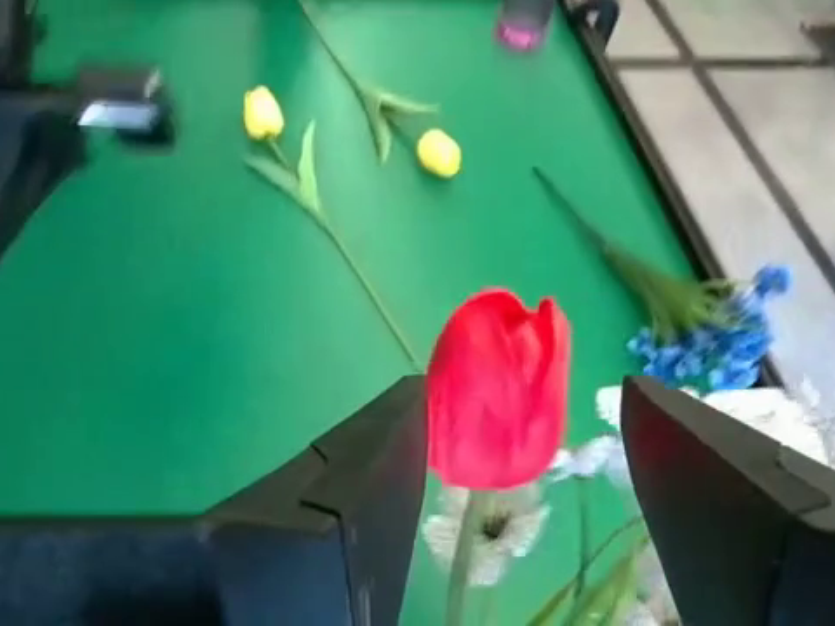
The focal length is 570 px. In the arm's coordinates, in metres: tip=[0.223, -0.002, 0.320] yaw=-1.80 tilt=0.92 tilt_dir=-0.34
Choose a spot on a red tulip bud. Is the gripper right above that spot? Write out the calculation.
Red tulip bud: pixel (498, 386)
Going straight down, the gripper lands at: (517, 411)
Error right in the image ≈ -0.004 m
Error up in the image ≈ 0.004 m
Image right, in the arm's axes = (cos(yaw), sin(yaw)) = (cos(-1.80), sin(-1.80)) = (-0.227, -0.974)
Image up, in the arm's axes = (-sin(yaw), cos(yaw)) = (0.974, -0.227)
Move = error right * image right + error up * image up = -0.004 * (-0.227, -0.974) + 0.004 * (0.974, -0.227) = (0.005, 0.003) m
New position = tip + move = (0.223, -0.002) + (0.005, 0.003) = (0.228, 0.001) m
Distance to move = sqrt(0.005^2 + 0.003^2) = 0.006 m
Lined up (within 0.02 m)? 0.006 < 0.02, so yes
